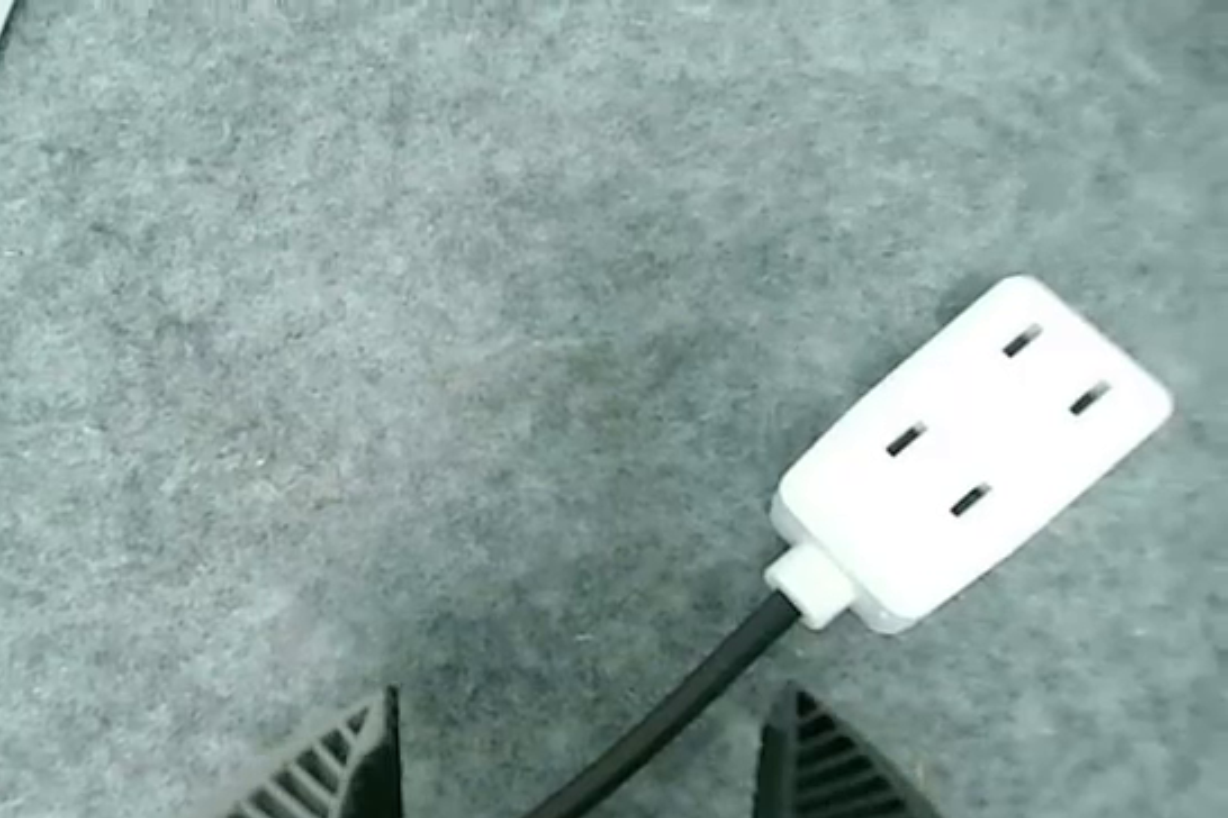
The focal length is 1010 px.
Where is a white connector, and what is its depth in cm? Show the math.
Position in the image: (1015, 410)
Edge pixels: (793, 599), (1102, 334)
Span in the image = sqrt((1102 - 793)^2 + (599 - 334)^2) = 407 px
Actual span: about 5.7 cm
Depth = focal length * actual span / span in the image = 1010 * 5.7 / 407 = 14.1 cm
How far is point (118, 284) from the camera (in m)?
0.199
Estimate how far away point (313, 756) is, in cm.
11.3
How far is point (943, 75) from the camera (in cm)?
18.4
